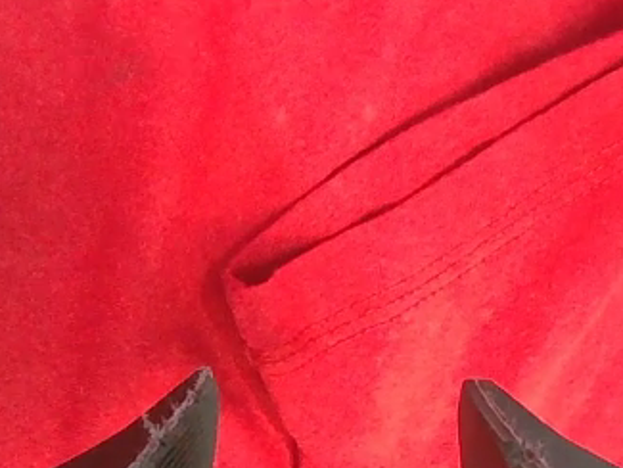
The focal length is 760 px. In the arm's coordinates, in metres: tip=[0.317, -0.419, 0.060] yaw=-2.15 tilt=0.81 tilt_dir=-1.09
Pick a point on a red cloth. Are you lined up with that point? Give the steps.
Red cloth: at (117, 112)
Spot straight below the gripper: (278, 349)
Gap right in the image ≈ -0.033 m
Gap up in the image ≈ 0.054 m
Image right, in the arm's axes = (cos(yaw), sin(yaw)) = (cos(-2.15), sin(-2.15)) = (-0.547, -0.837)
Image up, in the arm's axes = (-sin(yaw), cos(yaw)) = (0.837, -0.547)
Move = gap right · image right + gap up · image up = -0.033 · (-0.547, -0.837) + 0.054 · (0.837, -0.547) = (0.063, -0.002) m
Target = tip + move = (0.317, -0.419) + (0.063, -0.002) = (0.380, -0.421) m
Distance to move = √(0.063² + (-0.002)²) = 0.063 m
Lined up (within 0.02 m)? 0.063 ≥ 0.02, so no
